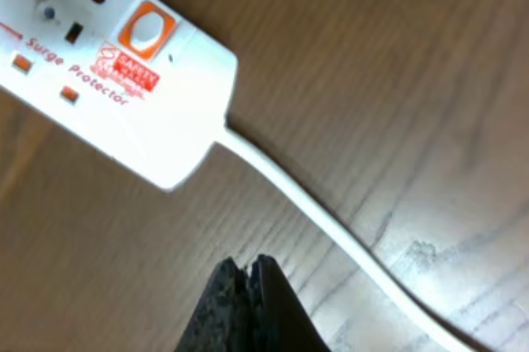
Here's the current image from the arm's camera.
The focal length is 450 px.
the orange-rimmed switch at (148, 29) depth from viewpoint ... 0.18 metres
